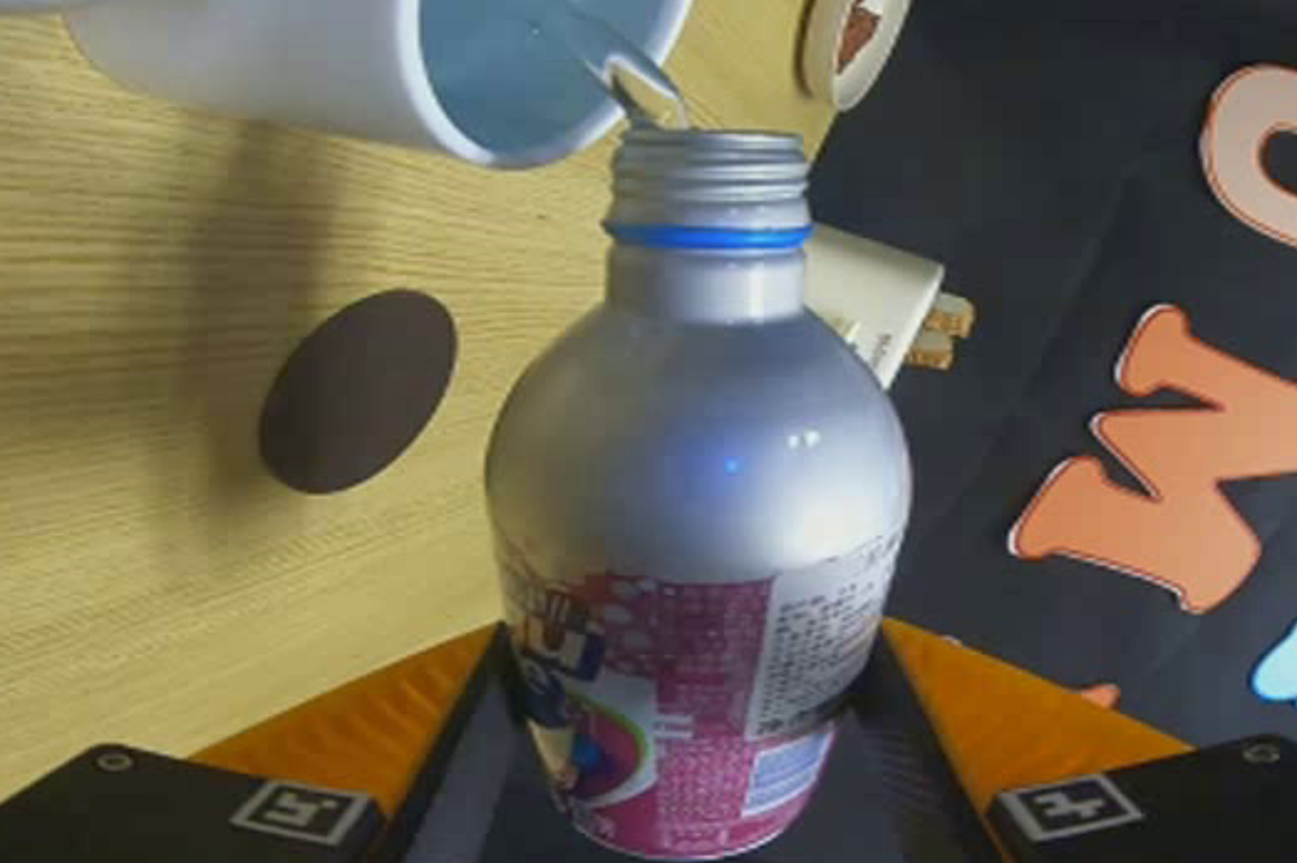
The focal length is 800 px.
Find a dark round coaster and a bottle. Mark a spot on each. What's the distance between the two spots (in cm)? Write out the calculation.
Dark round coaster: at (353, 395), depth: about 27.3 cm
Bottle: at (695, 437), depth: about 10.1 cm
Difference across the image: about 11.8 cm
Depth difference = 27.3 - 10.1 = 17.2 cm
Straight-line distance = sqrt(difference across the image^2 + depth difference^2) = sqrt(11.8^2 + 17.2^2) = 20.9 cm
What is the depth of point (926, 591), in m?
0.765
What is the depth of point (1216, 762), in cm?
6.4
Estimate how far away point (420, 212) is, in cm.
26.6
